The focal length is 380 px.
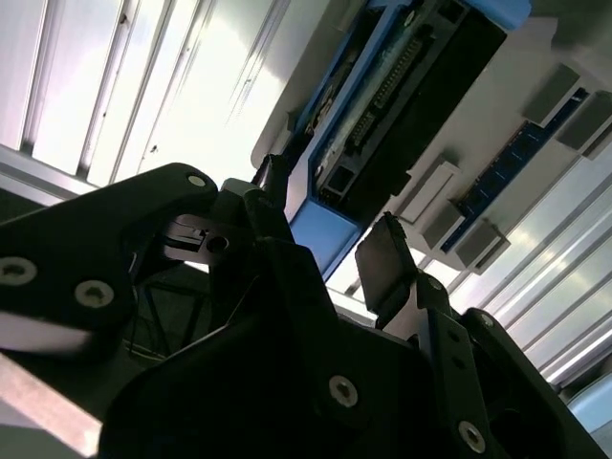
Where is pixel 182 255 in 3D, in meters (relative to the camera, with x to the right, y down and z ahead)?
(-0.032, 0.007, 0.099)

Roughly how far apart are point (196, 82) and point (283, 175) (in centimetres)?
15.6

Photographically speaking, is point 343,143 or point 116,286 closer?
point 116,286

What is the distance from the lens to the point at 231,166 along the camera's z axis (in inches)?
11.04

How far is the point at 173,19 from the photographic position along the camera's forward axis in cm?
23.2

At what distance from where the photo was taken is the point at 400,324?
110mm

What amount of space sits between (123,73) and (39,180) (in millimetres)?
109

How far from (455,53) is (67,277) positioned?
0.10 metres

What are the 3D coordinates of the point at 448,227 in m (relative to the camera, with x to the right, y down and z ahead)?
(0.105, 0.000, 0.277)

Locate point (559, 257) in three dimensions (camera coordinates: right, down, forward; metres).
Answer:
(0.222, 0.026, 0.327)

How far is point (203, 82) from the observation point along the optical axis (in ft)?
0.82

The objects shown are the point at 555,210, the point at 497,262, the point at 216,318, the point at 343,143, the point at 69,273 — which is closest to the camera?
the point at 69,273

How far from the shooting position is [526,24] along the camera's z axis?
0.457ft

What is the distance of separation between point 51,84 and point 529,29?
274 millimetres

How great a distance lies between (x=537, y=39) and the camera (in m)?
0.13

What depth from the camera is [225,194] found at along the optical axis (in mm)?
113

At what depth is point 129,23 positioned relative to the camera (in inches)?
9.16

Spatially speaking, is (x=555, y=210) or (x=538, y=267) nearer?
(x=555, y=210)

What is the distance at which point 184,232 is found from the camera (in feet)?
0.32

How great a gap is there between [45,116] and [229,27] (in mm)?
143

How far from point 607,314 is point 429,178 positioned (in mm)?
252

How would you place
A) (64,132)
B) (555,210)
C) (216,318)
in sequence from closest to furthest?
1. (216,318)
2. (64,132)
3. (555,210)

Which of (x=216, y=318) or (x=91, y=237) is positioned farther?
(x=216, y=318)
